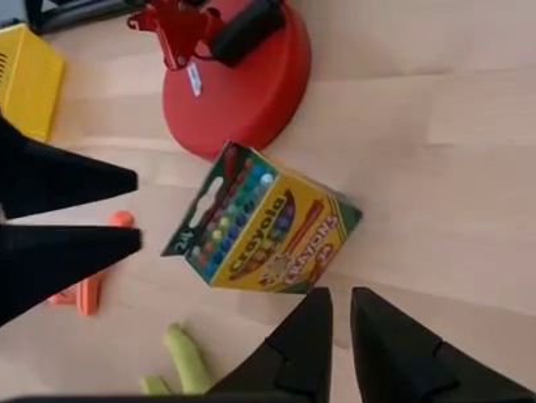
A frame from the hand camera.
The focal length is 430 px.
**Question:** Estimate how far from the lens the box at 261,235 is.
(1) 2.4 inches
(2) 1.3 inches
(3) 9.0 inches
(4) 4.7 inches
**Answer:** 3

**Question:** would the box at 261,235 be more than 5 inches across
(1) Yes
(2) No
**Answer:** 2

